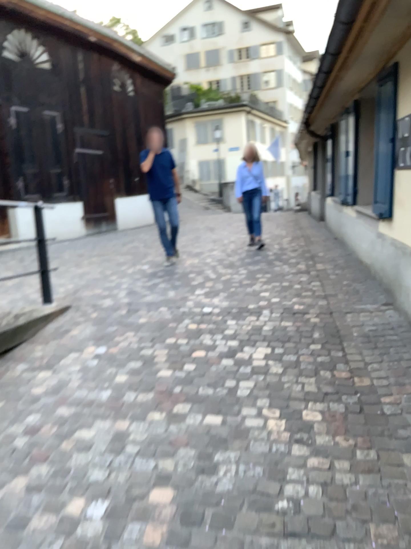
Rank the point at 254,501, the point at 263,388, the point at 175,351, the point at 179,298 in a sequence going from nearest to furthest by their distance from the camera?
the point at 254,501, the point at 263,388, the point at 175,351, the point at 179,298

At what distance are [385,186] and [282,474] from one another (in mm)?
2937

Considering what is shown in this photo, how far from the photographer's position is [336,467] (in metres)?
2.02

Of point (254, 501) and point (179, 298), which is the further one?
point (179, 298)

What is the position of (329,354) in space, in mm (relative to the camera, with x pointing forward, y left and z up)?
(3107, -843, -574)

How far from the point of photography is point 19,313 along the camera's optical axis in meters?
4.20

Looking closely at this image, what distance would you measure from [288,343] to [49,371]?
1686mm

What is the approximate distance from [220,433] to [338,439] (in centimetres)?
57

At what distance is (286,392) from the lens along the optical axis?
2660mm

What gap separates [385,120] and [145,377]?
300 centimetres

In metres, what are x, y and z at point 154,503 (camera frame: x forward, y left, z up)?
(1.87, 0.20, -0.96)

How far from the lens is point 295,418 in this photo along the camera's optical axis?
240 cm

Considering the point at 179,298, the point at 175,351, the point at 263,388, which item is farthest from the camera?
the point at 179,298

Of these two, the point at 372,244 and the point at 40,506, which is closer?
the point at 40,506

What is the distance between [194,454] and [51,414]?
0.93 m

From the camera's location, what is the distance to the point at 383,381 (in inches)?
106

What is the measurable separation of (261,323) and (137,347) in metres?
1.03

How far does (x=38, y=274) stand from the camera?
4449 mm

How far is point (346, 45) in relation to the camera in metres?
3.73

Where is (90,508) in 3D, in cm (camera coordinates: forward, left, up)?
(188, 47, -97)

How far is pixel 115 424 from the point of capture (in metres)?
2.45

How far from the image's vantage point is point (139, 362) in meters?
3.18

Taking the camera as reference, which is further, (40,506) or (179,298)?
(179,298)
